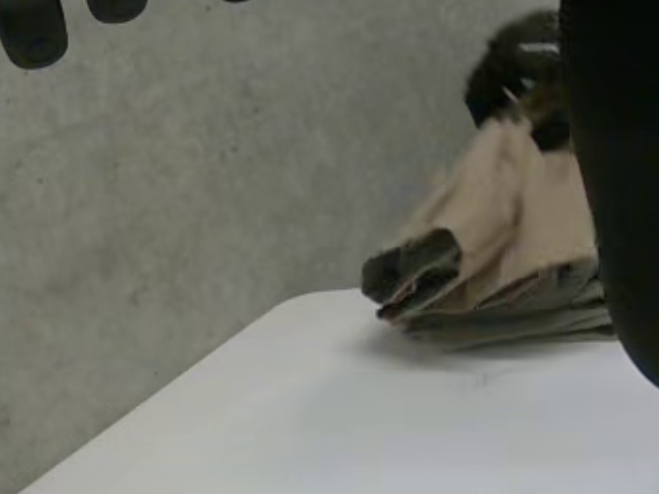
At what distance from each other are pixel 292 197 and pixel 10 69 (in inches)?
17.10

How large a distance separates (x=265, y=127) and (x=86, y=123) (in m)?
0.290

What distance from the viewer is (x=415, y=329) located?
2.428ft

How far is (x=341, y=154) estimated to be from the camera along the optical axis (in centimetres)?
116.4

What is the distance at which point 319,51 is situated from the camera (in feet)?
3.774

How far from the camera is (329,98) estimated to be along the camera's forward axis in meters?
1.157

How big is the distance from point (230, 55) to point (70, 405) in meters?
0.495

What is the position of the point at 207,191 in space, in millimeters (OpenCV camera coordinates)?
(-152, -68, 937)

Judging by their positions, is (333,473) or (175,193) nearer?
(333,473)

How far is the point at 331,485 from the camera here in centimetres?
53.3

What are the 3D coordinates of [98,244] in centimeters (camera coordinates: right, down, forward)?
(-24.7, -0.3, 79.9)

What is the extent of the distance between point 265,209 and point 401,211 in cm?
33.2

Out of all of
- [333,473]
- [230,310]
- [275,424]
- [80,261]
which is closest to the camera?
[333,473]

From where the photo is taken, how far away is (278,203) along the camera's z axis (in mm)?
1042

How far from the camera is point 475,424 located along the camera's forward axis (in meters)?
0.556

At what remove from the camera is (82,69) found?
80.8 cm

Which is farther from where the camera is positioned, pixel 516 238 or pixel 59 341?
pixel 59 341

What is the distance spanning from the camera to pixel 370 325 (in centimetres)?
81.3

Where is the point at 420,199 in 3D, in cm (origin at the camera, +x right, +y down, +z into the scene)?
(15.4, -8.0, 133.6)

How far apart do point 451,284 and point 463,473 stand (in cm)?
17.8

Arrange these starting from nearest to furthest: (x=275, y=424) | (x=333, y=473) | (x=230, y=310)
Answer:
(x=333, y=473)
(x=275, y=424)
(x=230, y=310)

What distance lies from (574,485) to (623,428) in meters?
0.064
